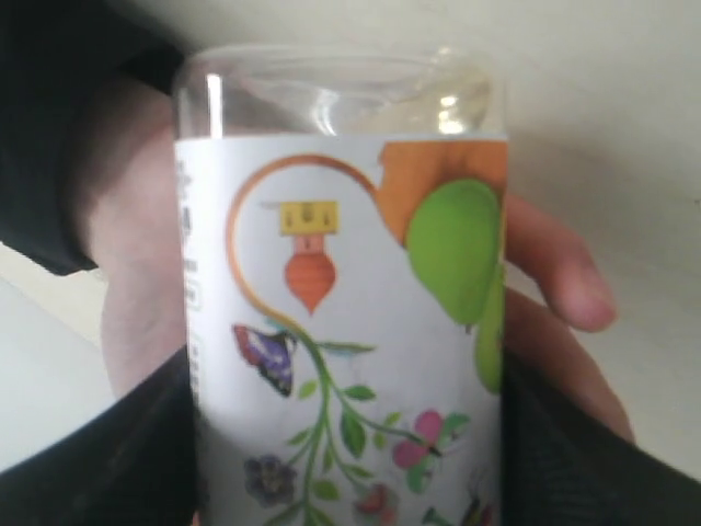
<question>In the gripper's own frame, where vertically is the bottle @ (x=341, y=330) compared with the gripper's line of pointing?</question>
<answer>0.033 m up.</answer>
<question>How far to the left or right of where the gripper is pointing is the bottle @ (x=341, y=330)?</question>
<answer>0.003 m to the left.</answer>
